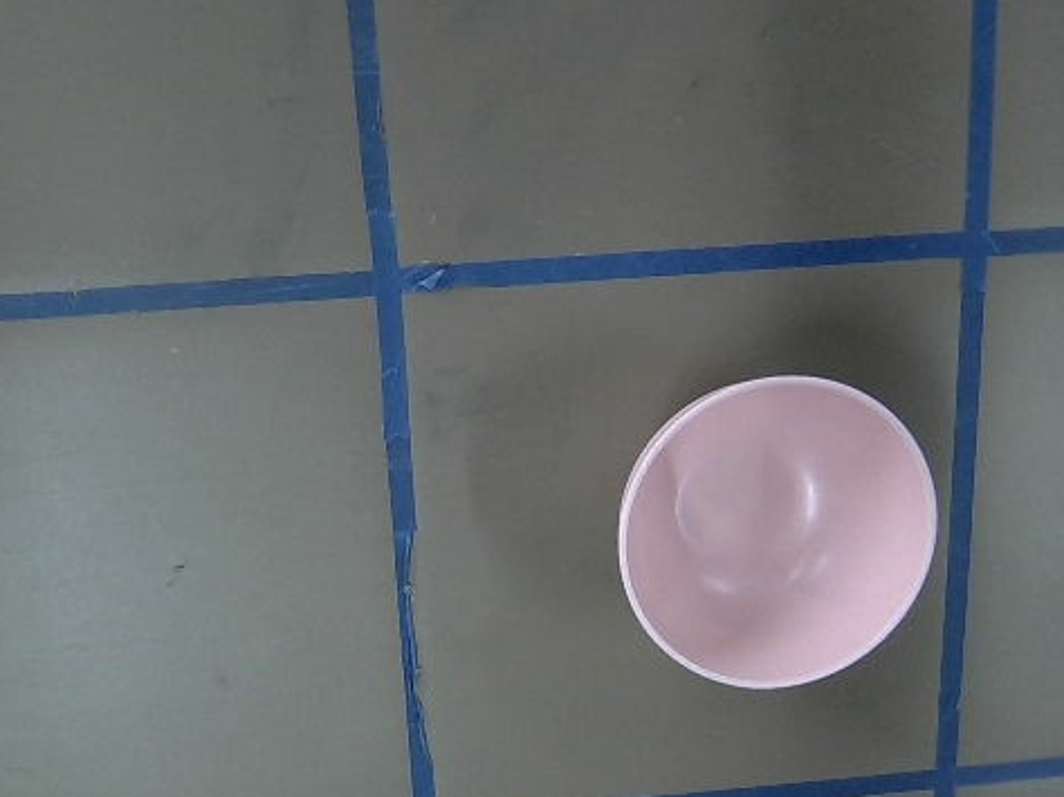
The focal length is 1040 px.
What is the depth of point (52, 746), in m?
0.439
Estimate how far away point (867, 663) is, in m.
0.458
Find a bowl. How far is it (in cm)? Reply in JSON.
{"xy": [782, 506], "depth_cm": 43.1}
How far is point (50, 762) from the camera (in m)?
0.441
